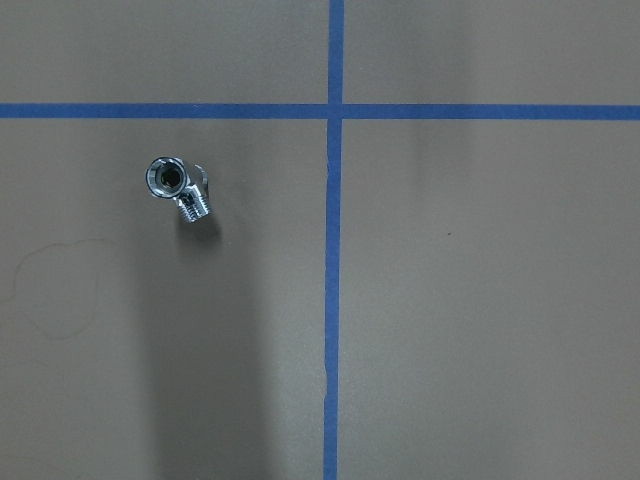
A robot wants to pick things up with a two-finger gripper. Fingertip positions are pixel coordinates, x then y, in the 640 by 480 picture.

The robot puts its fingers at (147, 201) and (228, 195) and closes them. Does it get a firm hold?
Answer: Yes

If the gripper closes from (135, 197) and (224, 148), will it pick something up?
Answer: Yes

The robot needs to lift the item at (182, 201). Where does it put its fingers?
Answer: [[152, 200], [220, 179]]

